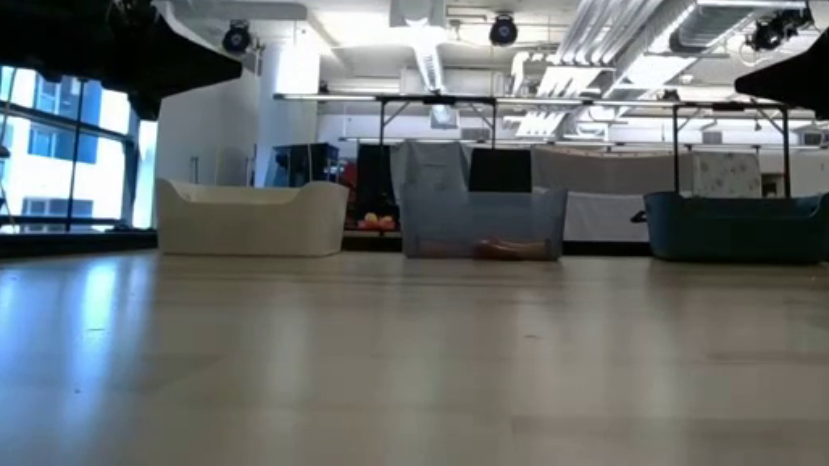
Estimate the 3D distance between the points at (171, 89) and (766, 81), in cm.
50.8
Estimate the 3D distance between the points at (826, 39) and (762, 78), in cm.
5.3
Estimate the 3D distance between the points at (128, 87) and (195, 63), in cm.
6.6
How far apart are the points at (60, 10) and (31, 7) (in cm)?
1.8
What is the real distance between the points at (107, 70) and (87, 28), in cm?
8.2
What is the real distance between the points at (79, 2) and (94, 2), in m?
0.008
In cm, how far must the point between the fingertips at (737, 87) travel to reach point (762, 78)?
2.1
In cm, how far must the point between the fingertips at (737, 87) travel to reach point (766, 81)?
2.4
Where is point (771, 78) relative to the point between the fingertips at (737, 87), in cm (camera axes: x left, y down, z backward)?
-1.9, -0.5, 1.9
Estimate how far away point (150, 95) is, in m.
0.451
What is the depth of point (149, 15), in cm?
41.5
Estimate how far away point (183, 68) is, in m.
0.434
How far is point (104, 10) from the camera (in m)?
0.351
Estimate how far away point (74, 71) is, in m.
0.415
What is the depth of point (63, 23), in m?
0.399
